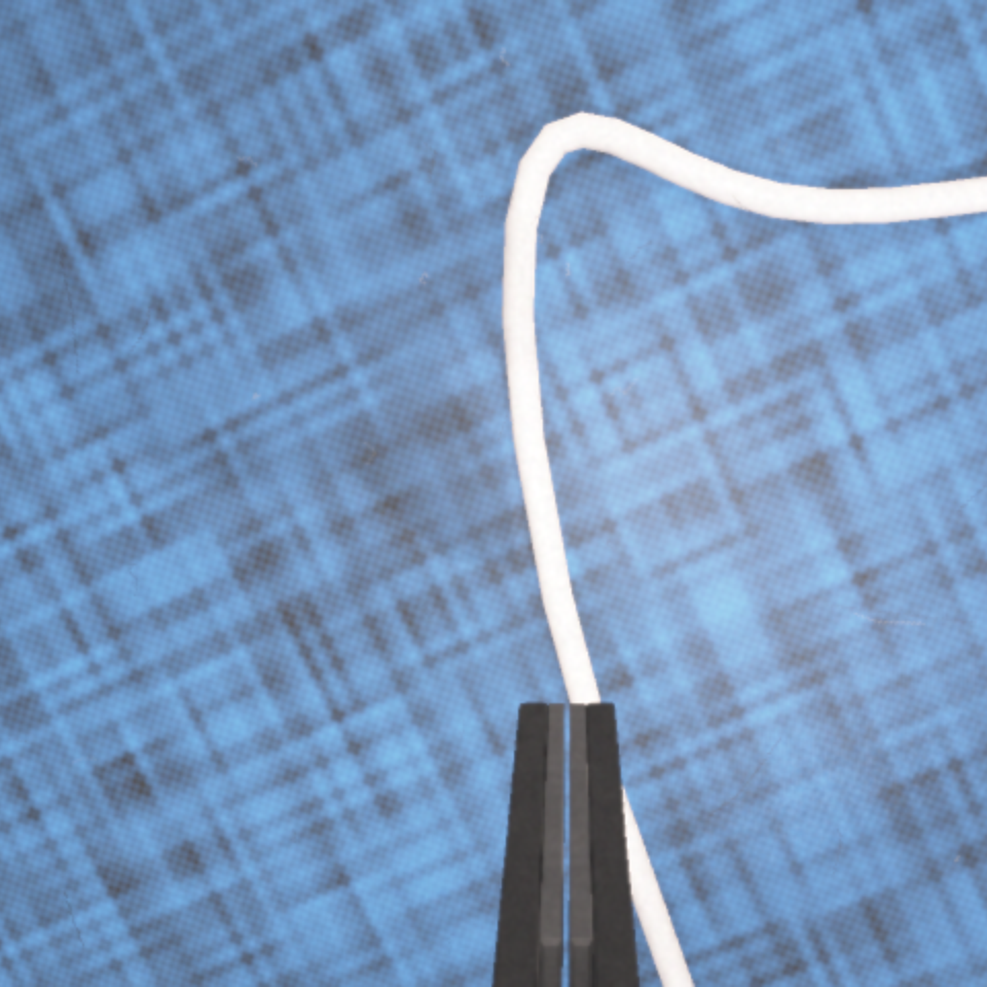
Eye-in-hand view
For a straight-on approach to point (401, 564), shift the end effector 3.7 cm left and 0.5 cm up.
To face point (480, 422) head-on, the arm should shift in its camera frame up.
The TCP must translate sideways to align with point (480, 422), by 1.9 cm left.
